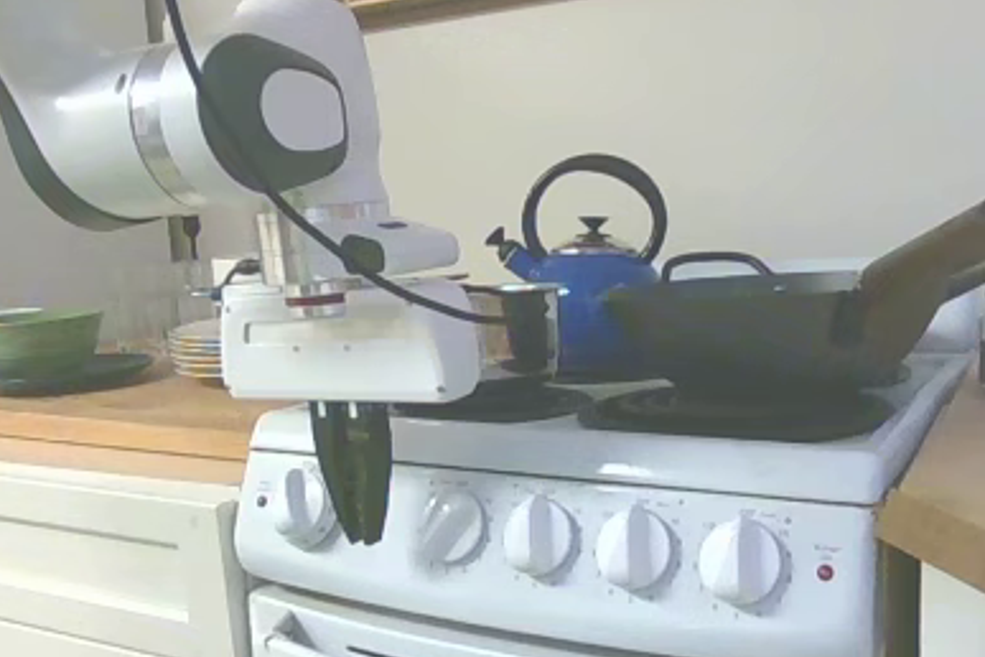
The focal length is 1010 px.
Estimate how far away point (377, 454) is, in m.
0.666
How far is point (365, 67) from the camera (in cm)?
63.5
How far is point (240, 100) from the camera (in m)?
0.521
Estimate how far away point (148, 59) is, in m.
0.538
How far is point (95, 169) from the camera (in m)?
0.550
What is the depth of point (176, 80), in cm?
52.1
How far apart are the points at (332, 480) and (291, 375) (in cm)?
7.5
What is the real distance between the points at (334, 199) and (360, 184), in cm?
2.1
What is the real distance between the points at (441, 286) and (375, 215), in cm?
6.6
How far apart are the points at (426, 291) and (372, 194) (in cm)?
7.9
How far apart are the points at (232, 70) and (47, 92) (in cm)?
11.7
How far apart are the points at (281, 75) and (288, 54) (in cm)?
1.7
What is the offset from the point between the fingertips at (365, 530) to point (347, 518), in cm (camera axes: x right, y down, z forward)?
-1.0, -1.0, -0.9
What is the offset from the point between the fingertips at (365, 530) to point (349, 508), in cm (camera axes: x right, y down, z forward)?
-0.8, -1.7, -0.9
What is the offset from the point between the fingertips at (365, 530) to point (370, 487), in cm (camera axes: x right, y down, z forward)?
0.7, -3.2, -1.7
